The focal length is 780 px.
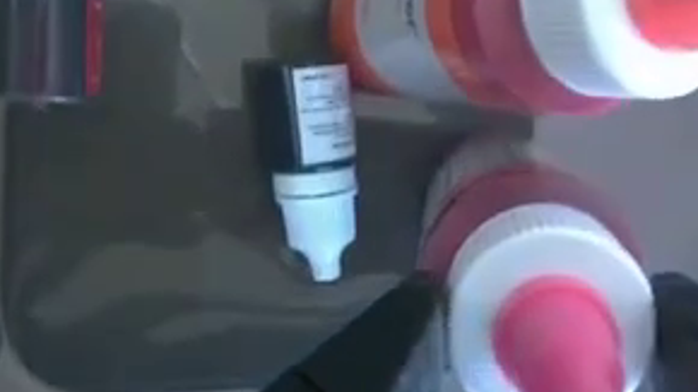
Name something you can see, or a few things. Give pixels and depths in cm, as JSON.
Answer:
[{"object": "dark dropper", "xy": [314, 171], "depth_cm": 16.5}, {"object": "pink-tipped bottle", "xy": [530, 316], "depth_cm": 9.1}]

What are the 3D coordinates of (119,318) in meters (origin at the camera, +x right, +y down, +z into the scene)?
(-0.049, 0.026, 0.180)

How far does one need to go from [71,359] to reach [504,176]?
10.7 cm

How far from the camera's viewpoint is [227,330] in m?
0.187

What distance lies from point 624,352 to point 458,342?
0.021 m

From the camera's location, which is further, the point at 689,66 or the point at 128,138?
the point at 128,138

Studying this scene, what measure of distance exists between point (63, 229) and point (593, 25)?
0.408 feet

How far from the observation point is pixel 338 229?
0.170 m

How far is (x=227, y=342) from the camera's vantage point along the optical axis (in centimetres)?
18.8

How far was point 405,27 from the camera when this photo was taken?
0.134 metres

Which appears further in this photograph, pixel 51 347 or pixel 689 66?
pixel 51 347

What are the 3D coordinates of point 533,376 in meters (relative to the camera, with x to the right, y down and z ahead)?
(0.021, 0.020, 0.087)

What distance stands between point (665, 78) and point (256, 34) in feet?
0.350

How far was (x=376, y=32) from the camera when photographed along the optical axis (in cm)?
14.8

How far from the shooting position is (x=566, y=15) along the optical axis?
91 mm

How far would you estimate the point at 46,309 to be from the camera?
0.576ft

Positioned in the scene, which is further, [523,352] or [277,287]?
[277,287]

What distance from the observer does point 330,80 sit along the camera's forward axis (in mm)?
162
